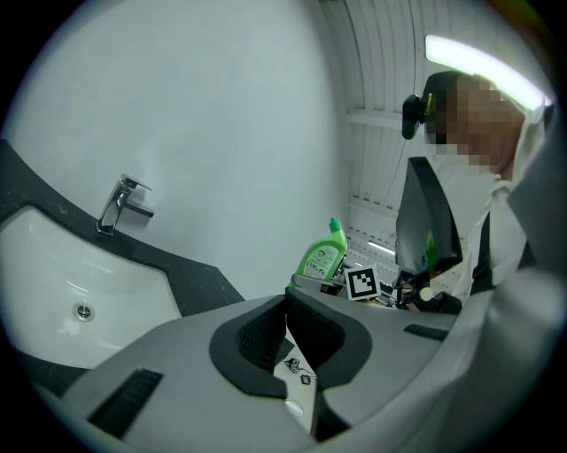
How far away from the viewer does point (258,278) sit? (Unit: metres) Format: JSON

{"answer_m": 0.98}

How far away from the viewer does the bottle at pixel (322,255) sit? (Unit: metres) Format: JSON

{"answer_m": 0.32}

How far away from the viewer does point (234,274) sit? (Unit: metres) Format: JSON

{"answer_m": 0.76}

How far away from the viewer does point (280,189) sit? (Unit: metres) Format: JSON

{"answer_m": 0.83}

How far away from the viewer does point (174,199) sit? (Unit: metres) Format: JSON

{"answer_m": 0.39}

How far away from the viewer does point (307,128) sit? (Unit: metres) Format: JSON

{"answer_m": 0.80}

